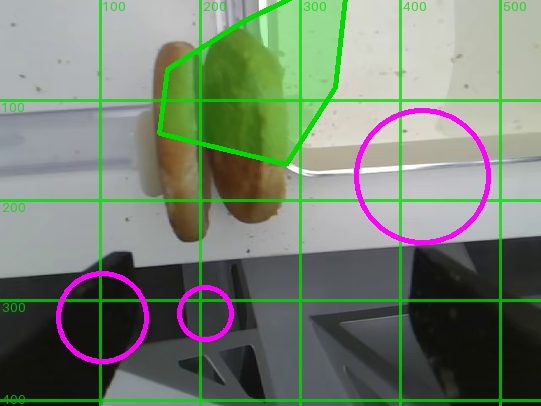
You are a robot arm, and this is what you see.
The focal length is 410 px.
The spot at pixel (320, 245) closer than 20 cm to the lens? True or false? False
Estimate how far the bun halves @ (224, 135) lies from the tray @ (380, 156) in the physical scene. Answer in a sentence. The distance is about 9.3 cm.
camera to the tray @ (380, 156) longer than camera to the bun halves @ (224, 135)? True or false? True
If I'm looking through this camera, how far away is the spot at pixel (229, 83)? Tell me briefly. Depth: 18.0 cm.
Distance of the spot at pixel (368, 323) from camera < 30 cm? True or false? False
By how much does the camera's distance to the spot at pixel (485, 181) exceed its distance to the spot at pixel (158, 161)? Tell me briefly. Approximately 11.2 cm.
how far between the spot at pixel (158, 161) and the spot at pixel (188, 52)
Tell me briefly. roughly 4.5 cm
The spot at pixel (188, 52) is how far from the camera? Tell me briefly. Roughly 16.2 cm from the viewpoint.
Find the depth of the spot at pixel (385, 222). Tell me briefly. Somewhere near 26.7 cm.
